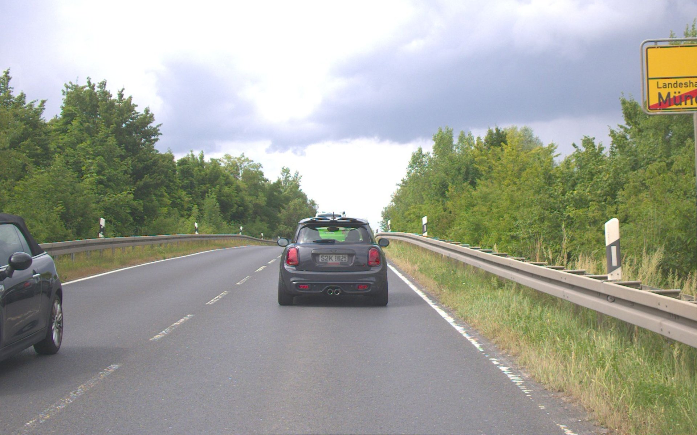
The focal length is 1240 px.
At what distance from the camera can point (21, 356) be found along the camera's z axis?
422 inches

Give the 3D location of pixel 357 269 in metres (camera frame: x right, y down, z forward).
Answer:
(0.17, 0.85, 18.77)

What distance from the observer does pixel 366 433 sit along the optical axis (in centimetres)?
831

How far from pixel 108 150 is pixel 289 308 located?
39.7 metres

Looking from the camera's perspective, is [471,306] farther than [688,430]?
Yes

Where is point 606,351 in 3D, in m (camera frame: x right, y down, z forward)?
(2.35, 1.24, 11.22)

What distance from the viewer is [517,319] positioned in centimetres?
1501

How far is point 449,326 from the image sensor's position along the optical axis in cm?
1610

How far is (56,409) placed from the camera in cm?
910

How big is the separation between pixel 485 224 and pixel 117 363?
100 ft

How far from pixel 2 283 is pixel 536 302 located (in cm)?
787

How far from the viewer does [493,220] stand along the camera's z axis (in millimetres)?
41630

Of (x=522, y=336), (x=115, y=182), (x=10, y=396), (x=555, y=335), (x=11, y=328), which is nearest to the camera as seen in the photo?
(x=10, y=396)

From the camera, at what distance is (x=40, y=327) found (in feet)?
37.5

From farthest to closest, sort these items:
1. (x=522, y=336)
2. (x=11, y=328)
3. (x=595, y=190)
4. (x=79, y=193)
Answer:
(x=79, y=193) → (x=595, y=190) → (x=522, y=336) → (x=11, y=328)

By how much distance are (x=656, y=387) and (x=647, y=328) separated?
1338 millimetres

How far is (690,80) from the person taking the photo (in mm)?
11262

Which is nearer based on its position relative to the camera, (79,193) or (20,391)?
(20,391)

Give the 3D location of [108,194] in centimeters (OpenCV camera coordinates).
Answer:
(-1065, -81, 5573)

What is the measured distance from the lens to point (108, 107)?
61802 millimetres

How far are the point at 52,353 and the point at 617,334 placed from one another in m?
5.77

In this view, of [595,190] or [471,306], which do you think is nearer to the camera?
[471,306]

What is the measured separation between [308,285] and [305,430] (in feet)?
33.9
